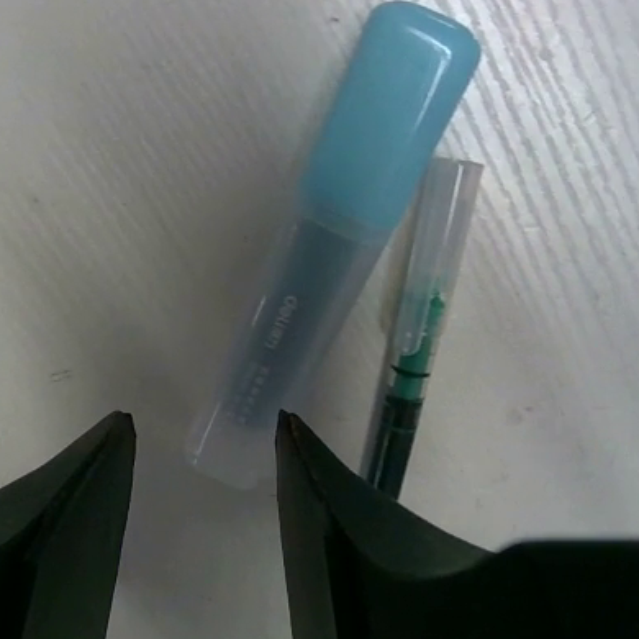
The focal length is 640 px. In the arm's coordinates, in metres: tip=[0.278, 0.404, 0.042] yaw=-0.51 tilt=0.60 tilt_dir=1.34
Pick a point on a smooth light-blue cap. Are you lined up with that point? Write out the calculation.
Smooth light-blue cap: at (415, 59)
Going straight down, the gripper lands at: (225, 391)
Error right in the image ≈ 0.041 m
Error up in the image ≈ 0.079 m
Image right, in the arm's axes = (cos(yaw), sin(yaw)) = (cos(-0.51), sin(-0.51)) = (0.873, -0.488)
Image up, in the arm's axes = (-sin(yaw), cos(yaw)) = (0.488, 0.873)
Move = error right · image right + error up · image up = 0.041 · (0.873, -0.488) + 0.079 · (0.488, 0.873) = (0.074, 0.049) m
New position = tip + move = (0.278, 0.404) + (0.074, 0.049) = (0.352, 0.453) m
Distance to move = √(0.074² + 0.049²) = 0.089 m
Lined up (within 0.02 m)? 0.089 ≥ 0.02, so no
